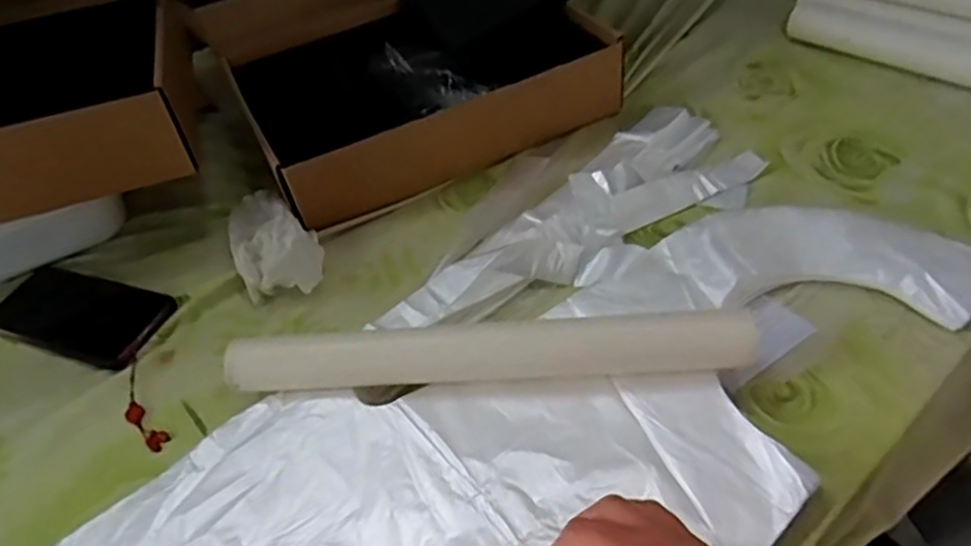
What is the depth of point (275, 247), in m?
0.60
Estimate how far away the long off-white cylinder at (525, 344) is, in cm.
47.4
